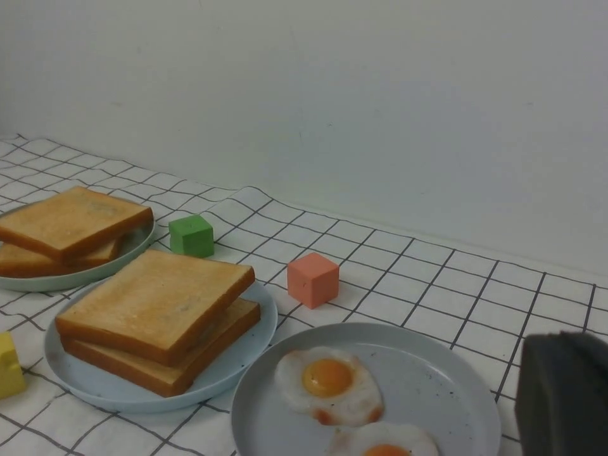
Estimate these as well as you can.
How far off is point (378, 201) from whoever took this picture? Measure in mm. Answer in a sentence.
=> Point (378, 201) sits about 675 mm away.
point (209, 196) or point (415, 142) nearer to camera
Answer in a sentence.
=> It's point (415, 142).
Along the camera's optical axis, how much farther is point (322, 168) than point (95, 352)? Measure in mm. Tell me briefly.
=> 236 mm, approximately.
What is the distance between the camera and point (152, 290)? Measure in mm. Answer in a sentence.
=> It's 489 mm away.
From the camera, how far is point (157, 156)? Measure in mm. Tell me briefly.
=> 823 mm, roughly.
What is the direct line distance between point (209, 196) and point (378, 201)? Measure in mm. Tell me briefly.
=> Around 225 mm, point to point.
